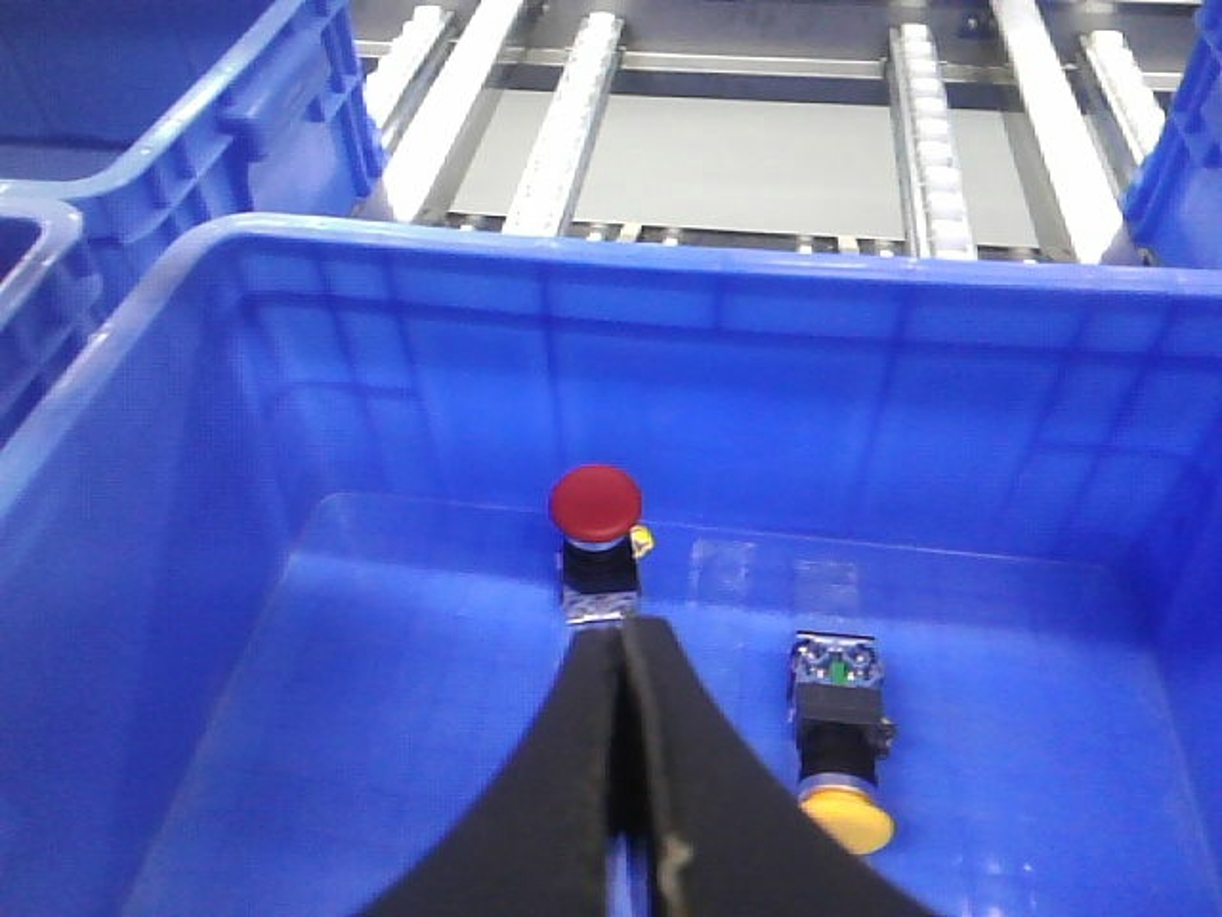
(1) From the camera's view, would pushing the red button at pixel column 596, row 497 on its right side make it slide toward the yellow button at pixel column 846, row 812? Answer in JSON.
Solution: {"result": "no"}
(2) If the image is revealed gradually from the bottom up, which of the yellow button at pixel column 846, row 812 or the red button at pixel column 596, row 497 appears first? Answer in JSON.
Solution: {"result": "the yellow button"}
(3) A box must be placed so both the yellow button at pixel column 846, row 812 and the red button at pixel column 596, row 497 are to its left in the image. Which one should it sit just beside, the red button at pixel column 596, row 497 or the yellow button at pixel column 846, row 812? Answer in JSON.
Solution: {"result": "the yellow button"}
(4) Turn the image upside down: which of the yellow button at pixel column 846, row 812 or the red button at pixel column 596, row 497 would now appear lower? Answer in JSON.
Solution: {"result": "the red button"}
